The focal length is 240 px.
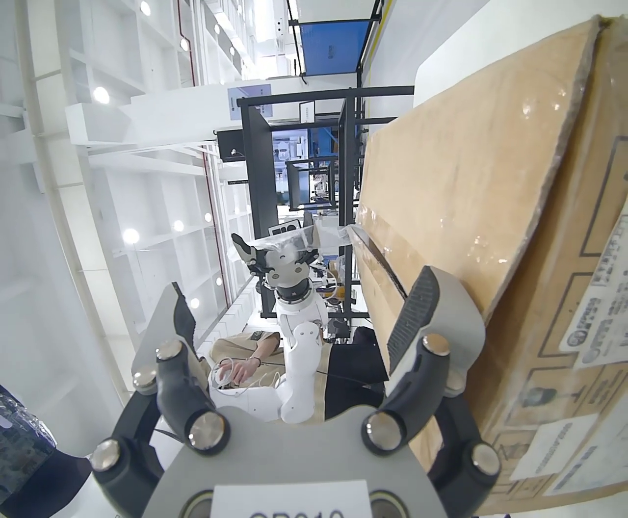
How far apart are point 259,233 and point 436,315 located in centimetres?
80.1

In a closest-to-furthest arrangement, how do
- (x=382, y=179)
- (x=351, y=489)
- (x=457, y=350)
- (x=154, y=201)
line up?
(x=351, y=489) → (x=457, y=350) → (x=382, y=179) → (x=154, y=201)

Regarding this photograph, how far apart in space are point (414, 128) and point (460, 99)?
2.19 inches

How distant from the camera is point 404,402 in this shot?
64 millimetres

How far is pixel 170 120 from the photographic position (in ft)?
11.07

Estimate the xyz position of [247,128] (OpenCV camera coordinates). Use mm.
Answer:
(-188, -439, 766)

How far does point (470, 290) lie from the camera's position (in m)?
0.09

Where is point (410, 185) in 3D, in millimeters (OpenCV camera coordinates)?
(70, -50, 152)

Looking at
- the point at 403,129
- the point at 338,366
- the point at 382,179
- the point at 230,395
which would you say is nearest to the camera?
the point at 403,129

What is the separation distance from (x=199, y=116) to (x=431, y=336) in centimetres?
423.0

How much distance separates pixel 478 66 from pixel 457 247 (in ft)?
1.30

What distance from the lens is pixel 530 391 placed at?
8.7 centimetres

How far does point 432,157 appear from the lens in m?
0.12

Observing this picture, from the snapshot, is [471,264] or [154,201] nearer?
[471,264]

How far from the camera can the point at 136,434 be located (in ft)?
0.22

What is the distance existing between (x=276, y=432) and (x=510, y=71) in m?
0.13

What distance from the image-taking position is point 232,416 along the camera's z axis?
0.210 ft

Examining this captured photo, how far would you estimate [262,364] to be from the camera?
0.97 m

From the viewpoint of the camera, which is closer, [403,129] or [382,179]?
[403,129]

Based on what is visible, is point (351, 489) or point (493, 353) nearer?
point (351, 489)

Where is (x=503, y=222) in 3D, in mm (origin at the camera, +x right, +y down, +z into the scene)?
(65, -13, 74)

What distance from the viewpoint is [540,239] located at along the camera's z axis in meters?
0.07

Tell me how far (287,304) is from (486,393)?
1.185 ft
